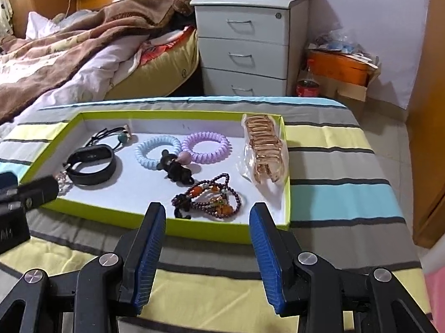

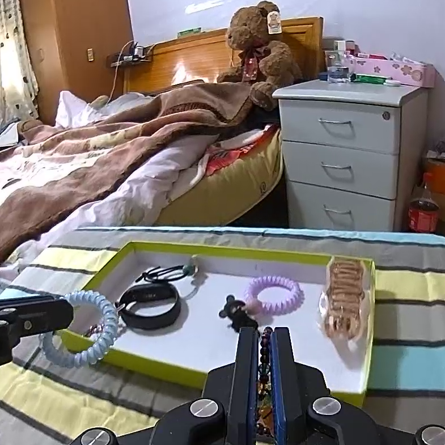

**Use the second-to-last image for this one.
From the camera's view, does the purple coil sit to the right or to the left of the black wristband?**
right

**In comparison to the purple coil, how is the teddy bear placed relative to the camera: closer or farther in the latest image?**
farther

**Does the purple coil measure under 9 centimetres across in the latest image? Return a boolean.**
True

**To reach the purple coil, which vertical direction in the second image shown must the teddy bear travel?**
down

